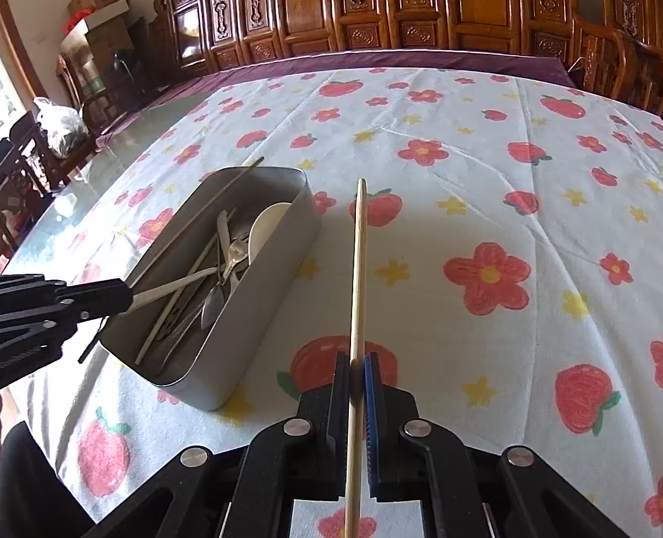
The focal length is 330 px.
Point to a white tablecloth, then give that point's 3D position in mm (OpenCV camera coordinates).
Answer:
(519, 221), at (167, -44, 259)

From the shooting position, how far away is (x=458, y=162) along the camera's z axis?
32.7 centimetres

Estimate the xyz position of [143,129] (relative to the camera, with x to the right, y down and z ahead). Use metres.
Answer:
(-0.508, -0.374, 0.722)

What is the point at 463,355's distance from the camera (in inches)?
7.92

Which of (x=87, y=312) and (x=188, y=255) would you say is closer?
(x=87, y=312)

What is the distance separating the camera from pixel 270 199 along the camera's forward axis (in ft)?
1.065

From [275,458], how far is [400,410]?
3.9cm

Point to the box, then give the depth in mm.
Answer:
[251, 307], 225 mm

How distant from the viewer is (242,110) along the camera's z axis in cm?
56.8

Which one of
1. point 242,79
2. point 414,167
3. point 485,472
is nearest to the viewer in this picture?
point 485,472

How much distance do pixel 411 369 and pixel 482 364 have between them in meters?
0.048

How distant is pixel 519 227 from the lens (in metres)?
0.255

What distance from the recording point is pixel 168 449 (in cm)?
20.1

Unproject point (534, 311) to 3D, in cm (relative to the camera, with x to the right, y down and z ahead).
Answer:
(14.7, 3.0, 20.5)

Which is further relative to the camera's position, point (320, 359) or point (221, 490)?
point (320, 359)

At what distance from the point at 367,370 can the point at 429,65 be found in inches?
39.75

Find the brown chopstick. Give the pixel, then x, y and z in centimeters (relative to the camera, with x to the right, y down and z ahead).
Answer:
(207, 205), at (-12.7, -6.5, 31.7)

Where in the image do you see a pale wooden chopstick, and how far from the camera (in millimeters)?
[358, 275], 145 millimeters

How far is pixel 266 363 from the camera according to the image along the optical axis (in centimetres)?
23.1

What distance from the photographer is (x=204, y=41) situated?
1311mm

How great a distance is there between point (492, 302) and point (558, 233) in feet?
0.340
